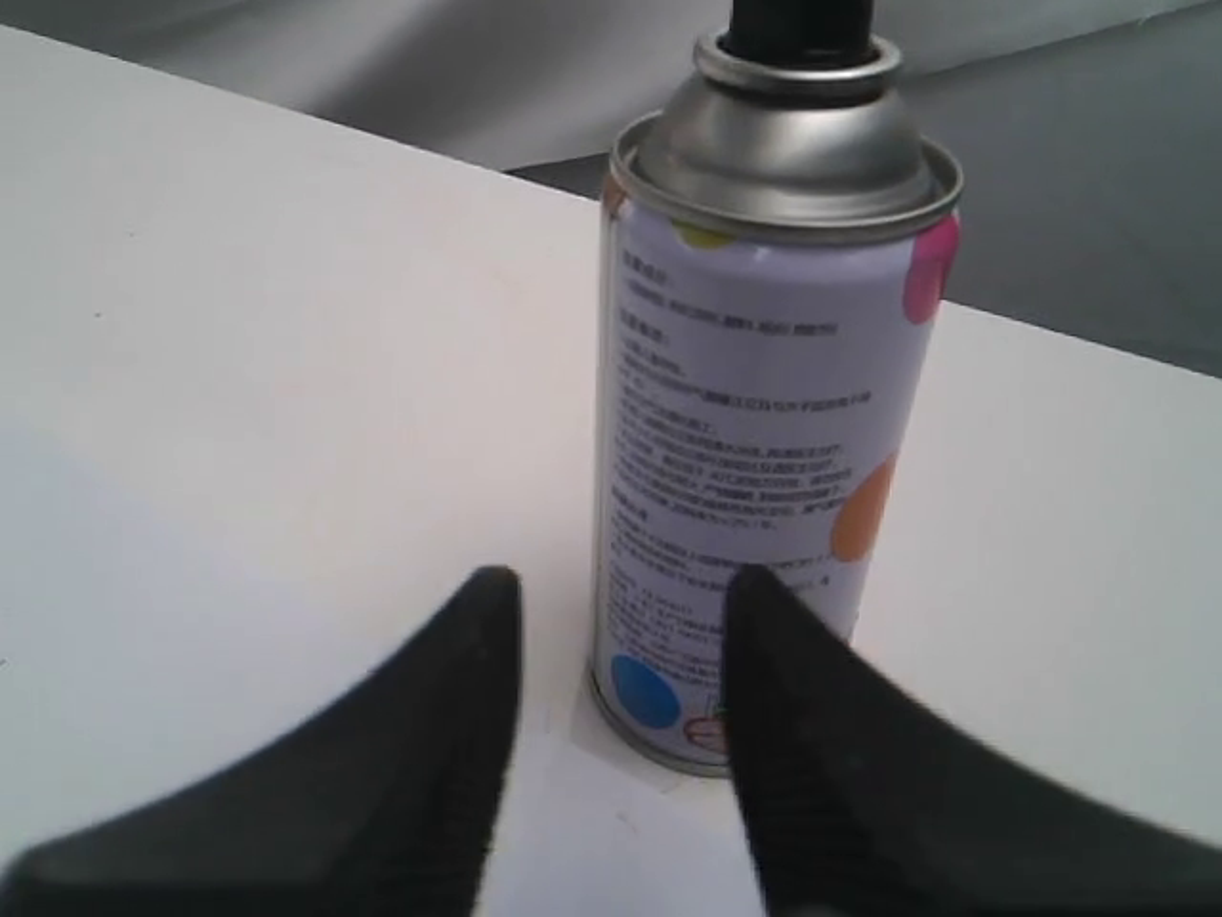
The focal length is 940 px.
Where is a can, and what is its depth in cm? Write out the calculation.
Location: (764, 423)
Endpoints: (596, 383), (912, 391)
Apparent size = √((912 - 596)² + (391 - 383)²) = 316 px
True size ≈ 5.6 cm
Depth = focal length · true size / apparent size = 940 · 5.6 / 316 = 16.7 cm
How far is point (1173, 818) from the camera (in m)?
0.206
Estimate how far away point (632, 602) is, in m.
0.188
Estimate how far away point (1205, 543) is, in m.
0.279
